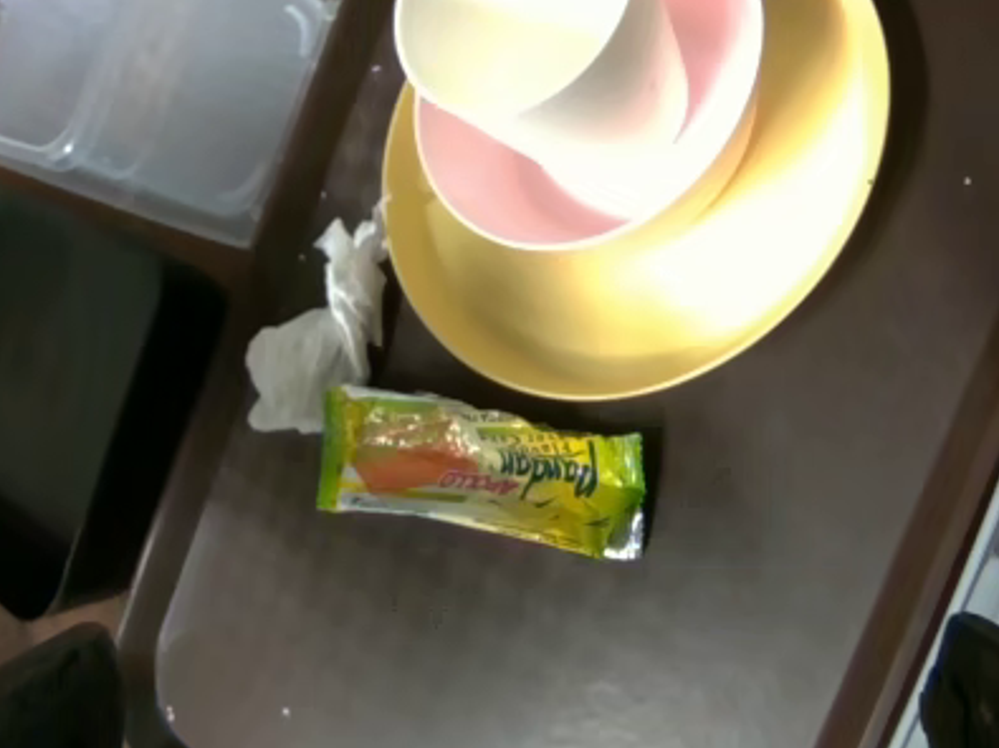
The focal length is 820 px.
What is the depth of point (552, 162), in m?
0.252
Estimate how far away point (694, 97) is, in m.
0.251
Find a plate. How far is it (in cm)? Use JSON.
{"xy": [600, 322], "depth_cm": 29.4}
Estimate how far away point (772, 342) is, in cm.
26.6
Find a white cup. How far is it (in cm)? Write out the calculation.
Pixel: (537, 51)
Opposite edges: (400, 53), (679, 53)
Span in pixels = 679 - 400 = 279 px
True span ≈ 7.9 cm
Distance = focal length * true span / span in pixels = 820 * 7.9 / 279 = 23.2 cm
